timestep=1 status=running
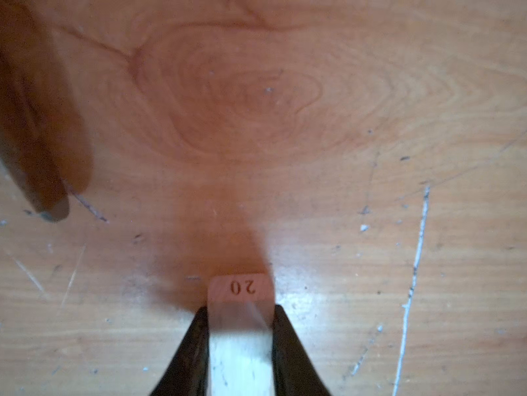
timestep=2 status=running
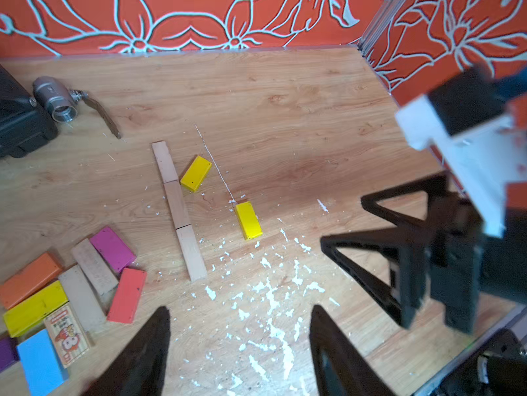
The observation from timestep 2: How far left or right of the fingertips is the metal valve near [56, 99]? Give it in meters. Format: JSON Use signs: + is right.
{"right_m": -0.288}

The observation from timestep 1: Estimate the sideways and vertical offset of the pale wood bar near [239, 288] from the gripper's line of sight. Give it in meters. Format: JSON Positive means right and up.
{"right_m": 0.000, "up_m": 0.018}

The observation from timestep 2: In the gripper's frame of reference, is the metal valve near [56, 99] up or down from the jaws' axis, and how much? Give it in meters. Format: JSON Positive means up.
{"up_m": 0.051}

